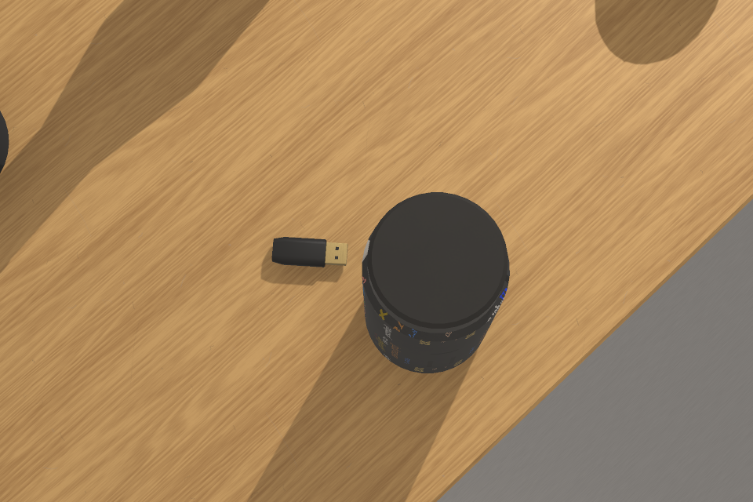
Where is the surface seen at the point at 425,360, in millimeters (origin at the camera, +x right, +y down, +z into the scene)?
(25, 56, 587)

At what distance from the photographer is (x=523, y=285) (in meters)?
0.650

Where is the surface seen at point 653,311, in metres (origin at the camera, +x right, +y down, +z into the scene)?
(0.338, 0.073, 1.408)

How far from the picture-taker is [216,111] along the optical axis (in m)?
0.676

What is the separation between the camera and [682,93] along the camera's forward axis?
67.8 centimetres

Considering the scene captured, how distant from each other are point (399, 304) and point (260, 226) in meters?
0.167

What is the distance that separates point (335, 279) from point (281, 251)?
34 millimetres

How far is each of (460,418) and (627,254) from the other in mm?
134

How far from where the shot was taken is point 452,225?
0.524m

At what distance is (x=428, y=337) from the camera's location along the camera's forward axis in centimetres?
53.0

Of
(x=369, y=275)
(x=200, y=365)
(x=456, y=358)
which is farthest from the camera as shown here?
(x=200, y=365)

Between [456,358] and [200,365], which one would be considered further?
[200,365]

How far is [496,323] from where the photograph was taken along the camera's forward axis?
25.38 inches

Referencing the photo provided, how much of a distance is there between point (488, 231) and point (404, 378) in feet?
0.470

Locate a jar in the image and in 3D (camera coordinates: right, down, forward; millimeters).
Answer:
[433, 281], at (26, 14, 518)

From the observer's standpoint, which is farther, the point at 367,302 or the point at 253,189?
the point at 253,189

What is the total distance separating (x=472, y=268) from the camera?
0.519 meters

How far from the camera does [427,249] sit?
521mm
